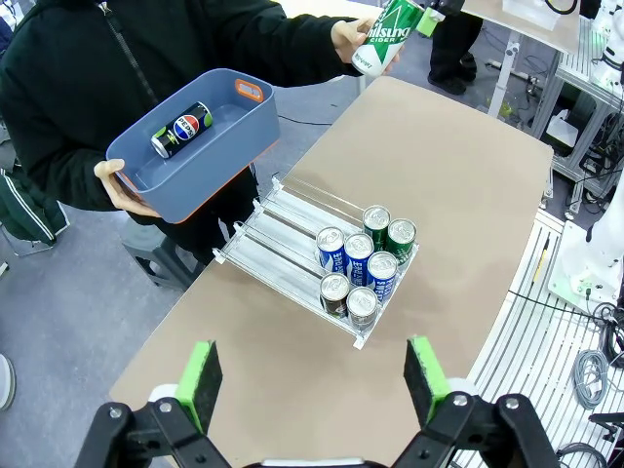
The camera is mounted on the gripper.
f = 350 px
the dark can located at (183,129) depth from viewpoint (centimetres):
58.3
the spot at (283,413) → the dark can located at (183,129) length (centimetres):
56.0
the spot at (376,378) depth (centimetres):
62.2
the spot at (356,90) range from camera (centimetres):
234.2
